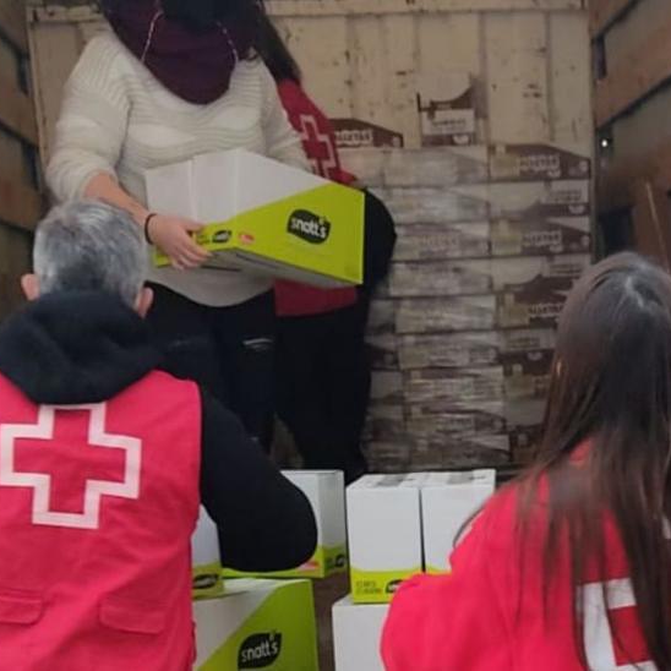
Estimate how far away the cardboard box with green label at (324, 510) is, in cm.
250.0
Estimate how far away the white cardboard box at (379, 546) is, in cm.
219.1
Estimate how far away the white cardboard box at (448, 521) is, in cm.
218.2
